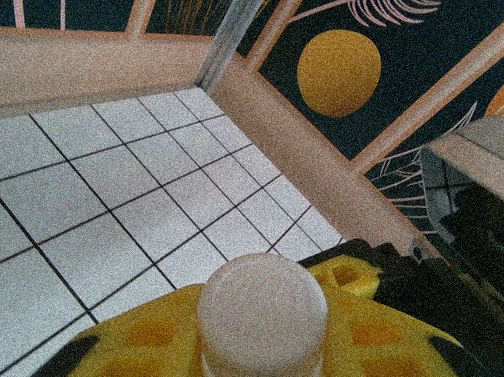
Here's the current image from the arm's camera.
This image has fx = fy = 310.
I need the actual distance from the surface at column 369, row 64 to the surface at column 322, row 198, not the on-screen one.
approx. 31.7 cm
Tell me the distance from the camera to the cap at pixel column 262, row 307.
approx. 7.3 cm
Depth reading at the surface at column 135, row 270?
approx. 41.0 cm
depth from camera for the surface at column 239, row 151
approx. 69.3 cm
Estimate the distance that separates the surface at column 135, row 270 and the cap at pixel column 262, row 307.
approx. 37.9 cm
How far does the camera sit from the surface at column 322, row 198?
approx. 76.9 cm
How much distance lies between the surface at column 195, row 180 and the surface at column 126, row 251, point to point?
approx. 19.1 cm
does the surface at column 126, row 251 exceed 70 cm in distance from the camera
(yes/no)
no
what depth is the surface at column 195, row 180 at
approx. 56.7 cm
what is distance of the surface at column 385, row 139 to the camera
approx. 64.9 cm
